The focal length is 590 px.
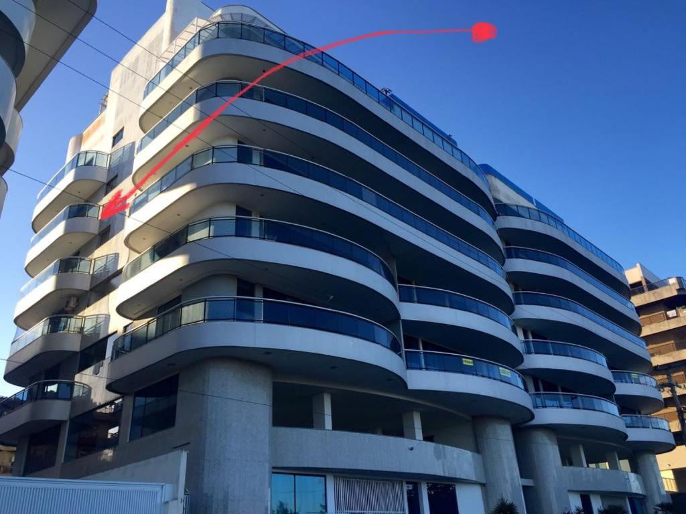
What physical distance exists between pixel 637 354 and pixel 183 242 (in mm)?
39037

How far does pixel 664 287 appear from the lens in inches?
2427

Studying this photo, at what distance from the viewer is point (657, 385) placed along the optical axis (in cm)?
4662

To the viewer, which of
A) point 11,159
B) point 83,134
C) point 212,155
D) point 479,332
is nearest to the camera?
point 11,159

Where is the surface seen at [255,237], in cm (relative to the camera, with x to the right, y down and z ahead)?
(-337, -76, 2266)

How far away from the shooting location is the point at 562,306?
38531 mm

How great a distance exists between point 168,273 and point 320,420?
8429mm

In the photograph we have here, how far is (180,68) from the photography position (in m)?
27.5

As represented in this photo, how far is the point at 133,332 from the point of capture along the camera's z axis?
78.3 ft

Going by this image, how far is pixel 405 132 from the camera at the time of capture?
32844mm

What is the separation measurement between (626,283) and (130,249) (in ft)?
143

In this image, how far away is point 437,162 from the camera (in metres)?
35.0

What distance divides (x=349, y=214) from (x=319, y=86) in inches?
282

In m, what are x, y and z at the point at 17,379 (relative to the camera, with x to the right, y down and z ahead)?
(-18.83, 7.08, 34.00)

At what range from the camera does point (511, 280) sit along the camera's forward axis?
3978 centimetres

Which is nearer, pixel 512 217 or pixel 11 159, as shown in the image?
pixel 11 159

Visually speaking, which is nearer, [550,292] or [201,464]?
[201,464]

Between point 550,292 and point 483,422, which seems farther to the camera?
point 550,292

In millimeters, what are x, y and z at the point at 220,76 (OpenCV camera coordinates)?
(-5712, -8435, 27438)

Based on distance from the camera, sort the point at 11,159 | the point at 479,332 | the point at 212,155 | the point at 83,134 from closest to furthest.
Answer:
the point at 11,159 < the point at 212,155 < the point at 479,332 < the point at 83,134

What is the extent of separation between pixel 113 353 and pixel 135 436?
3.63 m

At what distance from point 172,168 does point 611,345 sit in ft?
112

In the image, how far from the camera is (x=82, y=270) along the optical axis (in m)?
31.0
